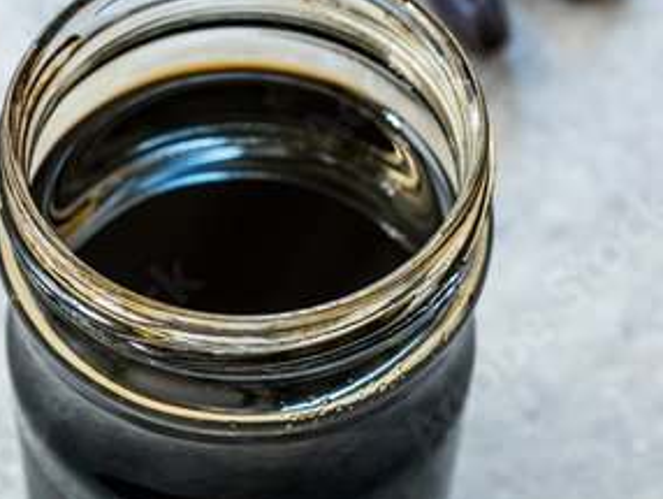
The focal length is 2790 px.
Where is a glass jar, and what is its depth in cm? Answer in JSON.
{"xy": [244, 414], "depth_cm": 36.9}
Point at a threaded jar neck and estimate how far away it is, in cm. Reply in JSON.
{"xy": [246, 35], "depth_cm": 41.9}
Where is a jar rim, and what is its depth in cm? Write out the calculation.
Position in the image: (246, 326)
Edge pixels: (10, 219), (492, 163)
Apparent size = √((492 − 10)² + (219 − 163)²) = 485 px
Actual size ≈ 6.3 cm
Depth = focal length × actual size / apparent size = 2790 × 6.3 / 485 = 36.2 cm
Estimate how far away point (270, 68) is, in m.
0.422
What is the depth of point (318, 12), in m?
0.412
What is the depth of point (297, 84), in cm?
42.1
